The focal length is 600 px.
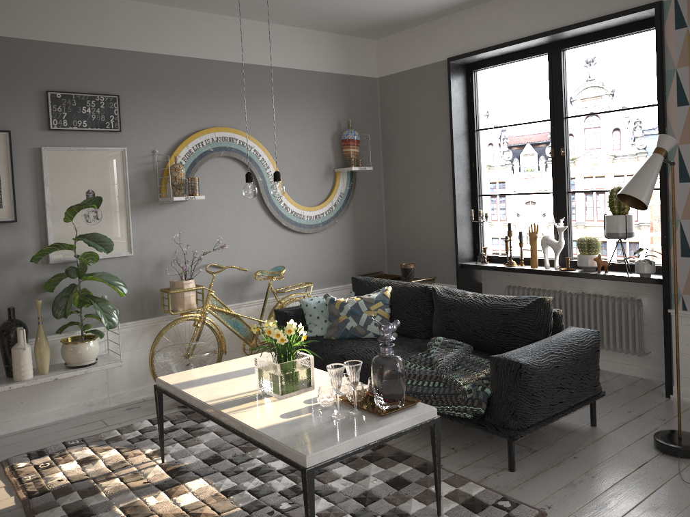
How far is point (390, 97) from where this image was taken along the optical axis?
588cm

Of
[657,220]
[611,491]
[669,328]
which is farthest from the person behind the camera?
[657,220]

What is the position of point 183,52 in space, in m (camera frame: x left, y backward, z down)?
(1.28, -4.69, -1.63)

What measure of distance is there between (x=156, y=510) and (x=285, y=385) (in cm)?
84

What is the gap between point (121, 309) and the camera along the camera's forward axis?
14.8 ft

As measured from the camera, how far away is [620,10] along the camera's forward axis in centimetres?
406

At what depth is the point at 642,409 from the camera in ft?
12.9

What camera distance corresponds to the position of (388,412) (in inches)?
106

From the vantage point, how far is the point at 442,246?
5.58 m

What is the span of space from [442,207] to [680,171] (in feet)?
6.79

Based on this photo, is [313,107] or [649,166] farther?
[313,107]

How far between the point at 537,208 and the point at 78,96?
38647mm

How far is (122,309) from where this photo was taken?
4.53 metres

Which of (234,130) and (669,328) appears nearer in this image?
(669,328)

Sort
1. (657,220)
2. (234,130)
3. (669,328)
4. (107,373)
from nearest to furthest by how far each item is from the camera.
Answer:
1. (669,328)
2. (107,373)
3. (234,130)
4. (657,220)

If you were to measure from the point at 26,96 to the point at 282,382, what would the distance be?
2739 millimetres

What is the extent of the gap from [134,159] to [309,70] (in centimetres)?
185

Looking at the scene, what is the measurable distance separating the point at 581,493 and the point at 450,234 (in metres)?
2.88

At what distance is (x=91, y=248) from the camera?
4332mm

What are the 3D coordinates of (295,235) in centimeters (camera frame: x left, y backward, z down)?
(45, -547, -21)

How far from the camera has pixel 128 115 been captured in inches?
175

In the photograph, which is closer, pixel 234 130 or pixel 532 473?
pixel 532 473

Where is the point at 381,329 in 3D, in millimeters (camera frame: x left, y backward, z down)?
(-161, -2688, 311)
